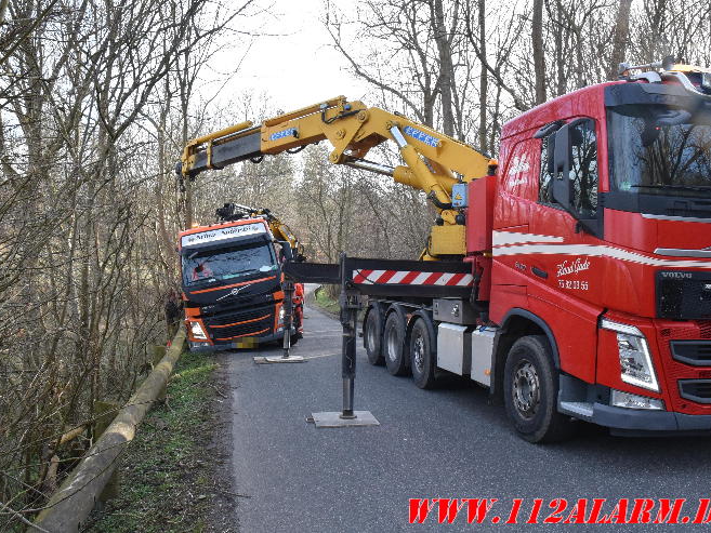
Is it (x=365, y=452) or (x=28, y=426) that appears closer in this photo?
(x=28, y=426)

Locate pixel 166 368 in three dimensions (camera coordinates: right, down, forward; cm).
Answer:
(-258, 139, 907)

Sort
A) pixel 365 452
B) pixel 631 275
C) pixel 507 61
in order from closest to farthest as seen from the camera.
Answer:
pixel 631 275 → pixel 365 452 → pixel 507 61

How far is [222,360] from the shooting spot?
1259cm

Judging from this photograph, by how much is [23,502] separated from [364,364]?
7249mm

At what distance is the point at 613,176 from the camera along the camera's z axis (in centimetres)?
522

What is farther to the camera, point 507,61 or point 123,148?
point 507,61

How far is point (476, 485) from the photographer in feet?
16.3

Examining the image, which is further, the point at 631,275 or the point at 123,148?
the point at 123,148

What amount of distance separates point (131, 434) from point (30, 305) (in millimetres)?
1559

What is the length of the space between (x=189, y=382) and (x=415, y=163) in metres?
4.71

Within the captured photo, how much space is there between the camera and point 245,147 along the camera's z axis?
12.7 meters

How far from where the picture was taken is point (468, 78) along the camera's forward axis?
21.6m

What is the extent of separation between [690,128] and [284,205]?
4355 centimetres

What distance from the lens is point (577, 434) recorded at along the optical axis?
608cm

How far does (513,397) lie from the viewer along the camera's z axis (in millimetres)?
6443

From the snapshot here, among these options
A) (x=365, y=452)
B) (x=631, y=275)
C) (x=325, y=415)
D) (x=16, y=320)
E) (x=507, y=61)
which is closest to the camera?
(x=16, y=320)

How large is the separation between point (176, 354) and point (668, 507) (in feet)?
28.0

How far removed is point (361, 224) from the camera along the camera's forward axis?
3597cm

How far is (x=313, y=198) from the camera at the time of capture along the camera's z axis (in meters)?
35.1

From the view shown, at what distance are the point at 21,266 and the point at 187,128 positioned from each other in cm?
1877

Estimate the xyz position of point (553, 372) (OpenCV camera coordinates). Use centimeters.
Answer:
(174, 93, 584)

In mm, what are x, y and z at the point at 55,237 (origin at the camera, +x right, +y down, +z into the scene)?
(-2278, -222, 5054)
